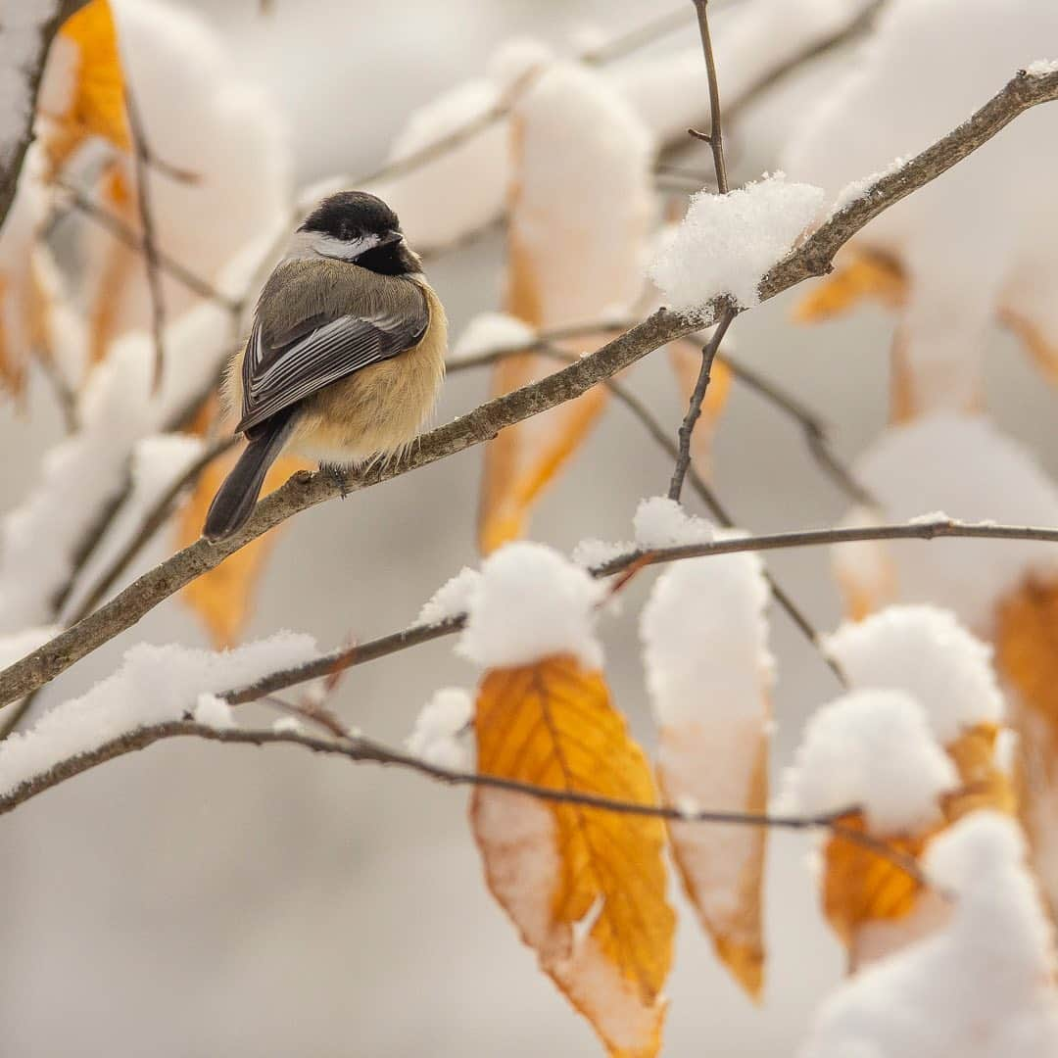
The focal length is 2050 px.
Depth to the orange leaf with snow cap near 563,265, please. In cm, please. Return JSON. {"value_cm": 56.4}
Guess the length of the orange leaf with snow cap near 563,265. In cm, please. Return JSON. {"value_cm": 12.9}
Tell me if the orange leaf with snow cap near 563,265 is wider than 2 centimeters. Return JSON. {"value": true}
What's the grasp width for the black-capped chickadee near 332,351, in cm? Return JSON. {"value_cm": 5.8}
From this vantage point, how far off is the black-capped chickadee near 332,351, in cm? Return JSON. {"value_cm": 59.8}
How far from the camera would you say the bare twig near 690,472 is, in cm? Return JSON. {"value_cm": 51.7}
